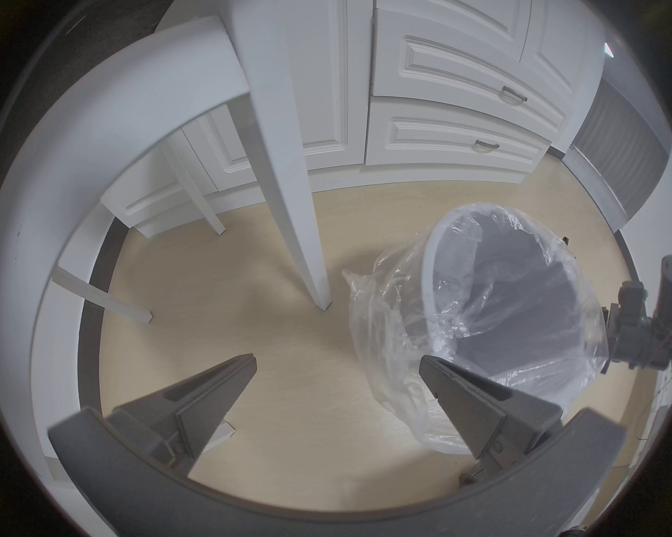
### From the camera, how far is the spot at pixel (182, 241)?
46.4cm

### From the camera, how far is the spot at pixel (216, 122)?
26.6cm

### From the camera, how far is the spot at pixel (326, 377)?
30.9cm

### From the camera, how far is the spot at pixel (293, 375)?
31.1cm

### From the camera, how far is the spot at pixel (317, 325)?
35.3cm

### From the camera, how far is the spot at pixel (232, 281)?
40.1cm

